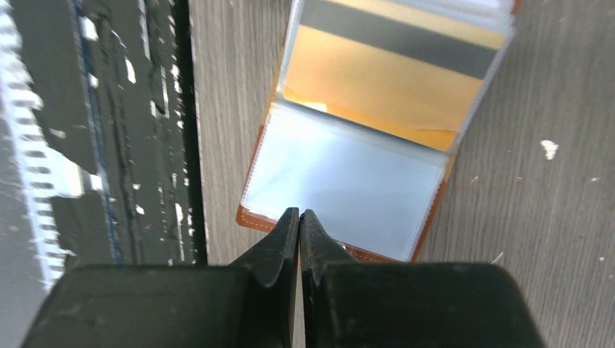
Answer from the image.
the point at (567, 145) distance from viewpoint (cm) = 15.5
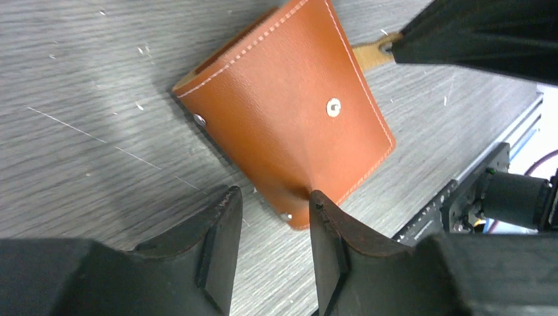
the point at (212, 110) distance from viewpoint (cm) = 11.8
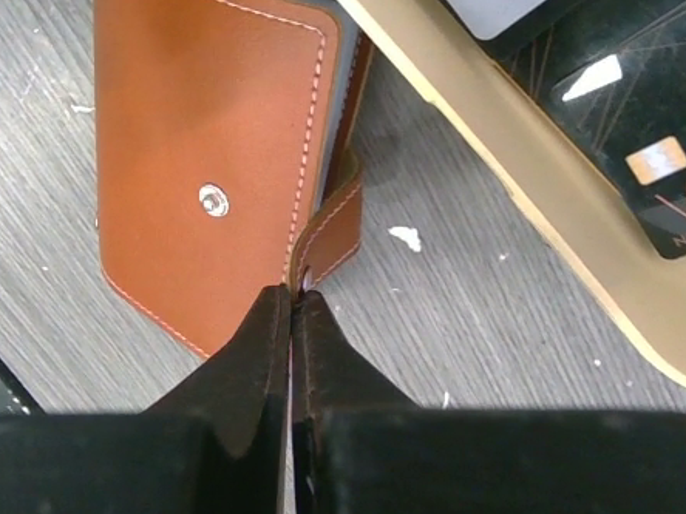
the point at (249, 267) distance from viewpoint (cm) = 16.4
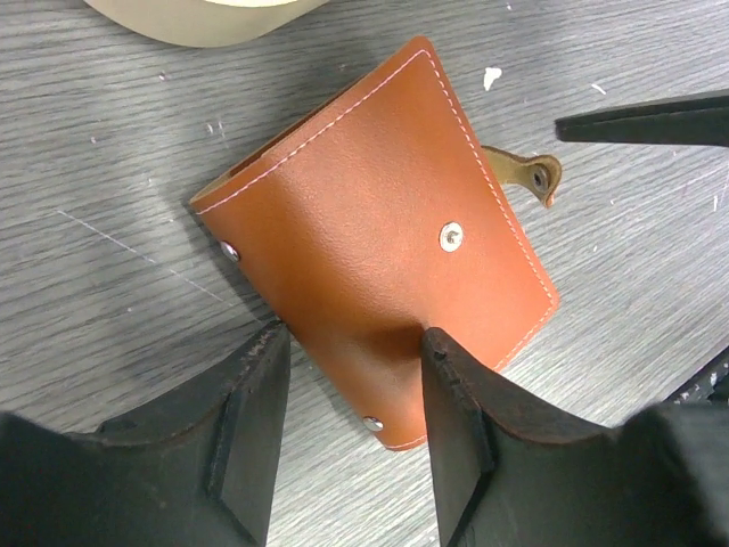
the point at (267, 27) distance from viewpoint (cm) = 11.8
